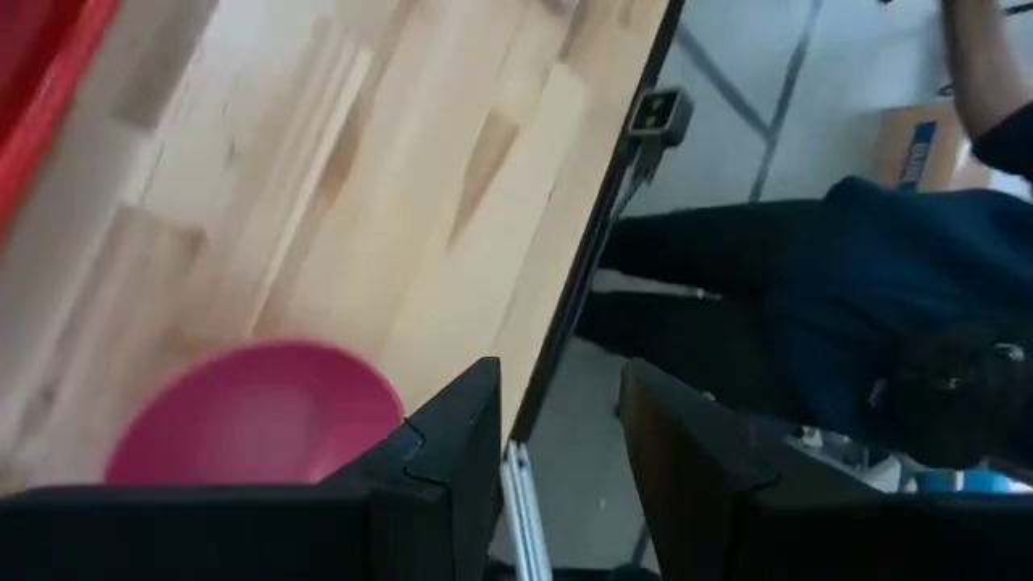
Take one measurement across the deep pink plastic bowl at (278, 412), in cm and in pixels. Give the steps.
Real size: about 12.9 cm
Edges: (140, 415), (403, 411)
Size in pixels = sqrt((403 - 140)^2 + (415 - 411)^2) = 263 px
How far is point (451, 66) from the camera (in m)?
0.39
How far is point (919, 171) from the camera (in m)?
2.26
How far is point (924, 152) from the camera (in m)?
2.27
